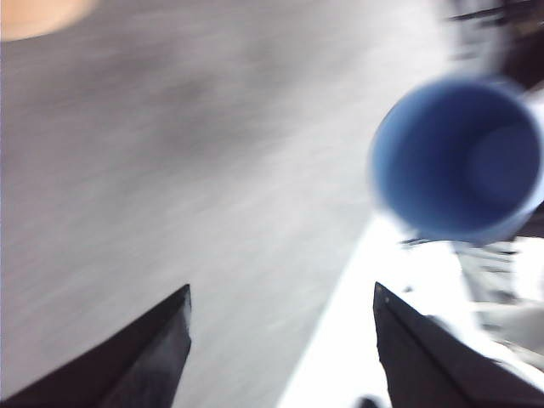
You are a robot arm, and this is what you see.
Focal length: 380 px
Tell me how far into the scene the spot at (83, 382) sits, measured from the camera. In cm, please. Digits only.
7.4

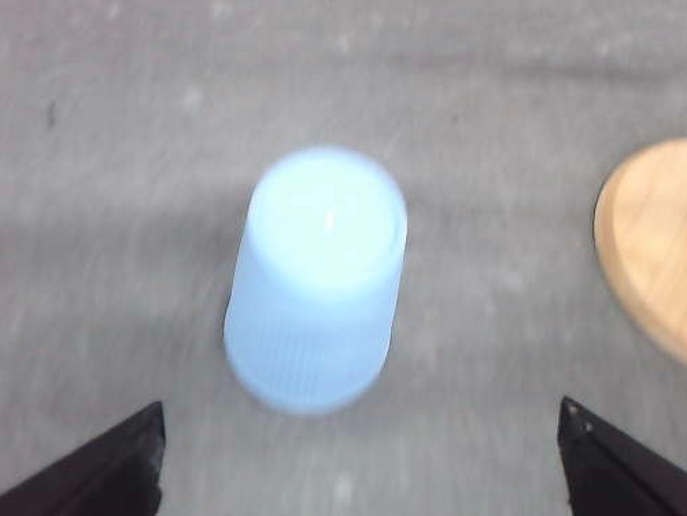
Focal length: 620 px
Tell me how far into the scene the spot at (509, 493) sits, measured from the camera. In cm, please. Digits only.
29.5

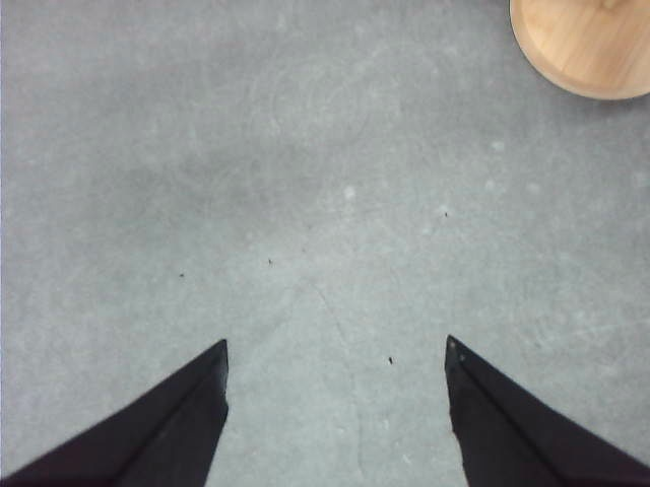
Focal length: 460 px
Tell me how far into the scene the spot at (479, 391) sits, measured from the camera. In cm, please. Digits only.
9.9

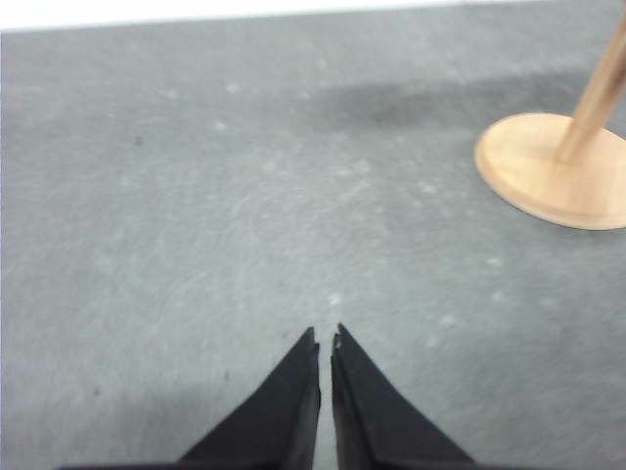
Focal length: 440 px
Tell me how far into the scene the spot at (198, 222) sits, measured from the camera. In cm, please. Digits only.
35.4

